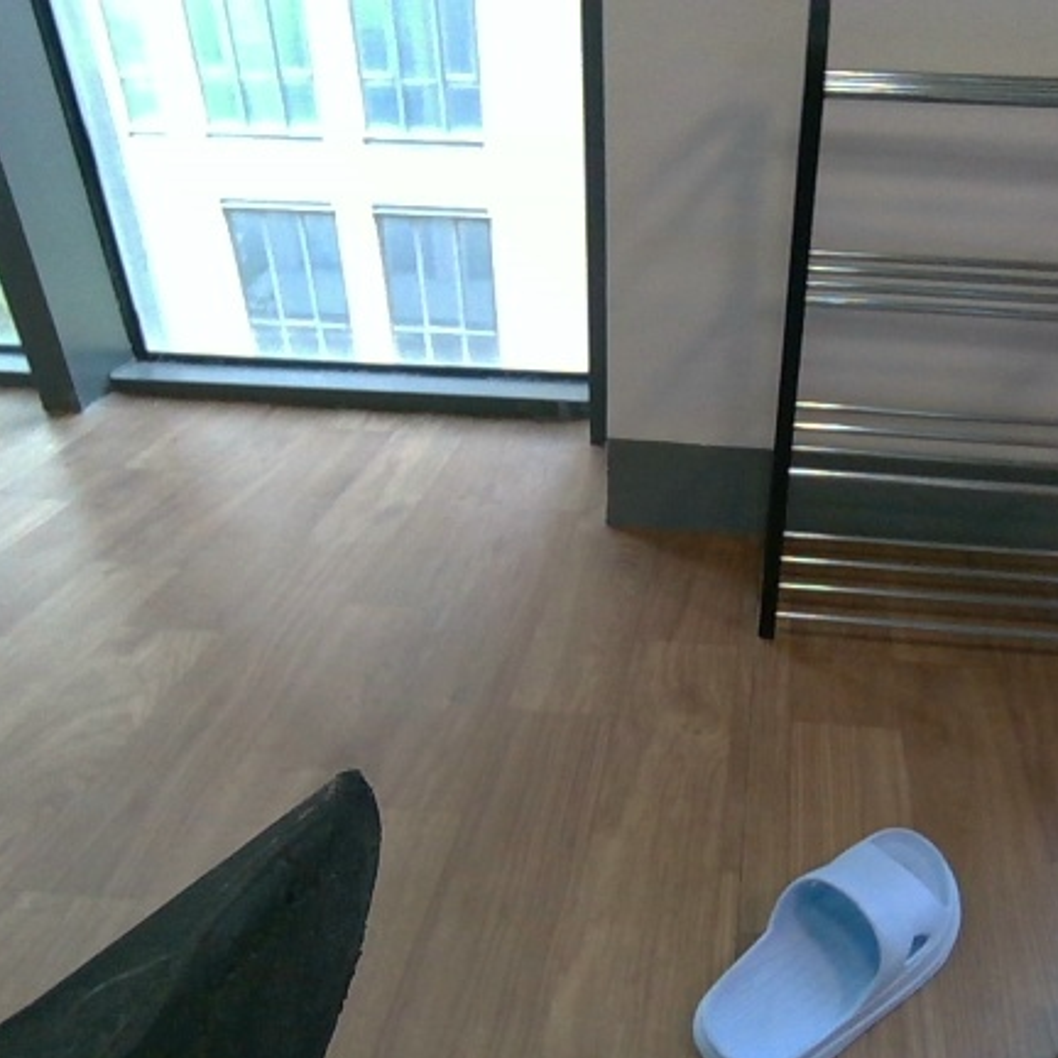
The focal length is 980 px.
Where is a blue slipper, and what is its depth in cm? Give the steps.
Pixel: (860, 931)
Opposite edges: (779, 904), (874, 1019)
Size in the image = √((874 − 779)² + (1019 − 904)²) = 149 px
Real size ≈ 9.7 cm
Depth = focal length × real size / size in the image = 980 × 9.7 / 149 = 63.8 cm
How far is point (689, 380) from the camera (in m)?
1.090
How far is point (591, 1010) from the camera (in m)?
0.645
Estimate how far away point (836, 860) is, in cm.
68.6
